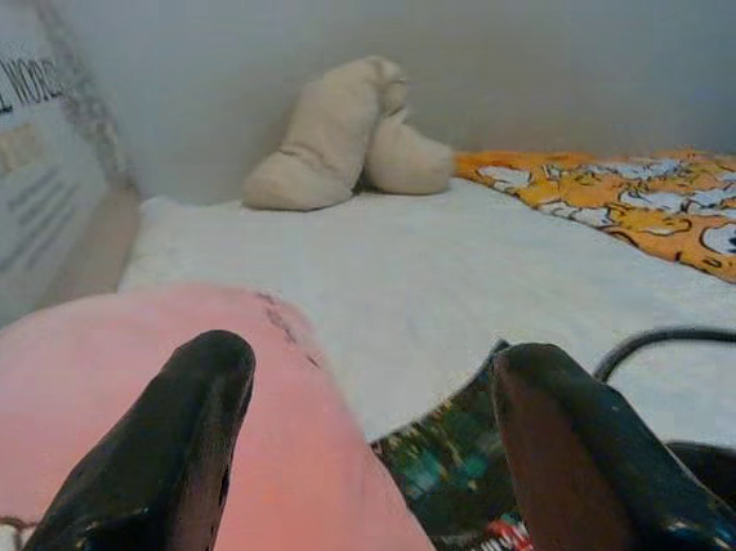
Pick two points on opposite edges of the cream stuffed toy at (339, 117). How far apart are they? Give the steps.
True span ~ 27.5 cm
Opposite edges: (333, 70), (350, 195)
Span in the image = sqrt((350 - 333)**2 + (195 - 70)**2) = 126 px
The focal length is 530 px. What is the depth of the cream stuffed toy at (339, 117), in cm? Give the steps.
Distance from the camera = focal length * true span / span in the image = 530 * 27.5 / 126 = 115.7 cm
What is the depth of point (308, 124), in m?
1.15
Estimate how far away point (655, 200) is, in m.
1.04
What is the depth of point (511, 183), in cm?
118.7
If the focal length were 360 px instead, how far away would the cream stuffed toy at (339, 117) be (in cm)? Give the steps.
Distance from the camera = focal length * true span / span in the image = 360 * 27.5 / 126 = 78.6 cm
